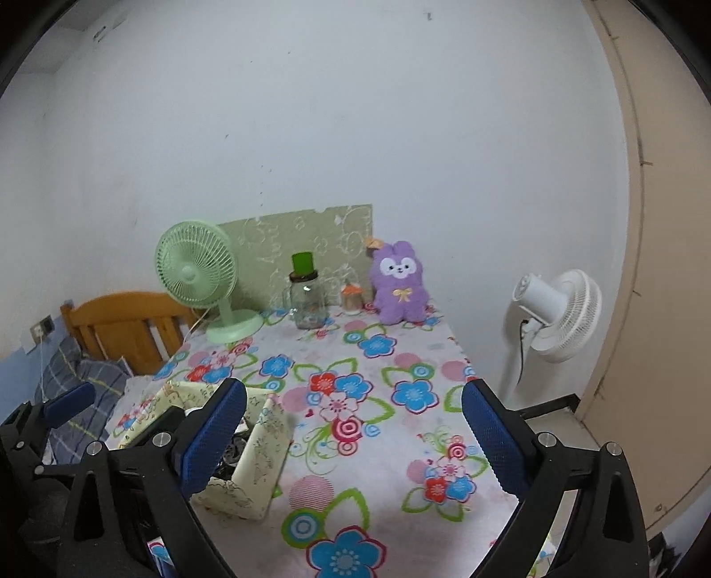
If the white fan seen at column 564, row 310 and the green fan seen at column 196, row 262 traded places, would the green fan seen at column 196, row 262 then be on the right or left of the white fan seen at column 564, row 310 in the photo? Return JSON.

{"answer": "right"}

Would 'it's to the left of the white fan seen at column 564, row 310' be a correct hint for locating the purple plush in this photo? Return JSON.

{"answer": "yes"}

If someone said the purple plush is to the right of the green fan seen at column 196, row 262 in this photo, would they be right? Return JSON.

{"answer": "yes"}

